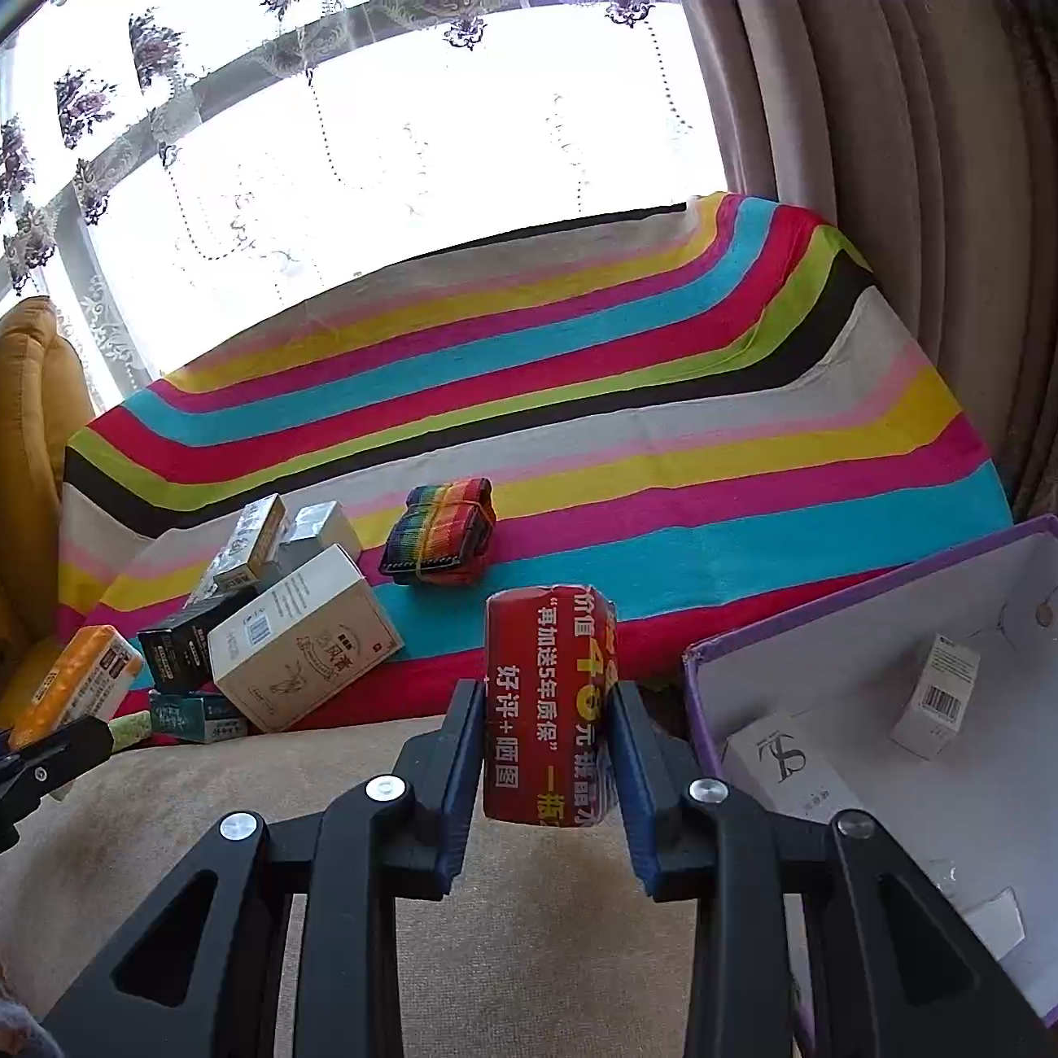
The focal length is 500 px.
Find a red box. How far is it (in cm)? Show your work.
Position in the image: (549, 640)
Opposite edges: (486, 705), (605, 706)
Size in pixels = sqrt((605 - 486)^2 + (706 - 705)^2) = 119 px
Physical size: about 2.4 cm
Distance = focal length * physical size / size in pixels = 500 * 2.4 / 119 = 10.1 cm
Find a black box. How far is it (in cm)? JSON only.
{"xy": [174, 644], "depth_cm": 21.7}
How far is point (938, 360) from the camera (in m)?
0.466
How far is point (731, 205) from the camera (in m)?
0.440
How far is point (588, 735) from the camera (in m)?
0.094
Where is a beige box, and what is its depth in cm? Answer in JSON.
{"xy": [287, 652], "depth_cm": 22.4}
